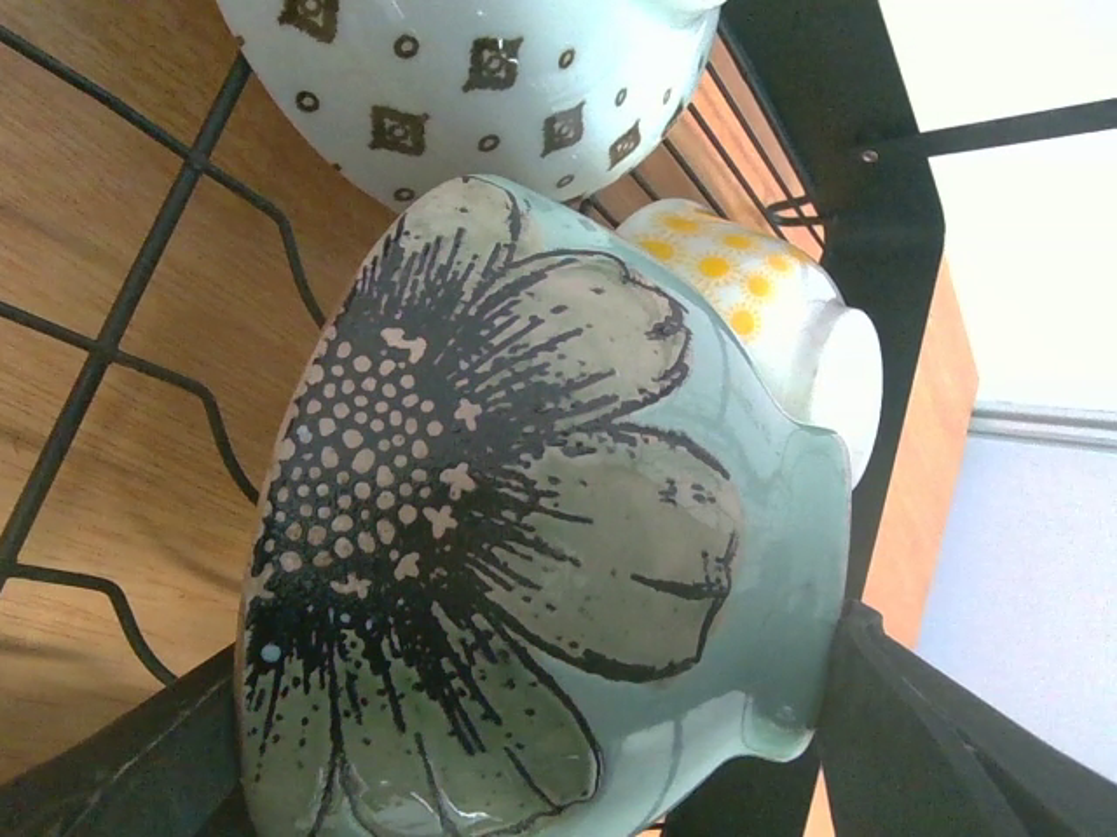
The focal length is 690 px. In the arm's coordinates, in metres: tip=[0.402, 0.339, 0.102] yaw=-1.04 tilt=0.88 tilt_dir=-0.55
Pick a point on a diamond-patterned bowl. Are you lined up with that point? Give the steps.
Diamond-patterned bowl: at (489, 88)
Where the gripper would land if lowered vertically: (558, 656)
Error right in the image ≈ 0.009 m, after correcting for the viewing angle (in raw pixels, the point is left of the landing spot)
Error up in the image ≈ 0.085 m
Image right, in the arm's axes = (cos(yaw), sin(yaw)) = (cos(-1.04), sin(-1.04)) = (0.506, -0.862)
Image up, in the arm's axes = (-sin(yaw), cos(yaw)) = (0.862, 0.506)
Move = error right × image right + error up × image up = 0.009 × (0.506, -0.862) + 0.085 × (0.862, 0.506) = (0.078, 0.035) m
Goal = tip + move = (0.402, 0.339) + (0.078, 0.035) = (0.480, 0.374) m
Distance to move = √(0.078² + 0.035²) = 0.085 m
Lined up (within 0.02 m)? 0.085 ≥ 0.02, so no
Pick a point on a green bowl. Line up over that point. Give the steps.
Green bowl: at (526, 489)
Where the gripper would land if lowered vertically: (558, 656)
Error right in the image ≈ -0.016 m
Error up in the image ≈ 0.027 m
Image right, in the arm's axes = (cos(yaw), sin(yaw)) = (cos(-1.04), sin(-1.04)) = (0.506, -0.862)
Image up, in the arm's axes = (-sin(yaw), cos(yaw)) = (0.862, 0.506)
Move = error right × image right + error up × image up = -0.016 × (0.506, -0.862) + 0.027 × (0.862, 0.506) = (0.015, 0.027) m
Goal = tip + move = (0.402, 0.339) + (0.015, 0.027) = (0.417, 0.366) m
Distance to move = √(0.015² + 0.027²) = 0.031 m
Already lined up (within 0.02 m)? 0.031 ≥ 0.02, so no
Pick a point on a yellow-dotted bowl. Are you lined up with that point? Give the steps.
Yellow-dotted bowl: at (735, 279)
Where the gripper would land if lowered vertically: (558, 656)
Error right in the image ≈ 0.087 m
Error up in the image ≈ 0.061 m
Image right, in the arm's axes = (cos(yaw), sin(yaw)) = (cos(-1.04), sin(-1.04)) = (0.506, -0.862)
Image up, in the arm's axes = (-sin(yaw), cos(yaw)) = (0.862, 0.506)
Move = error right × image right + error up × image up = 0.087 × (0.506, -0.862) + 0.061 × (0.862, 0.506) = (0.097, -0.044) m
Goal = tip + move = (0.402, 0.339) + (0.097, -0.044) = (0.499, 0.295) m
Distance to move = √(0.097² + (-0.044)²) = 0.107 m
Lined up (within 0.02 m)? 0.107 ≥ 0.02, so no
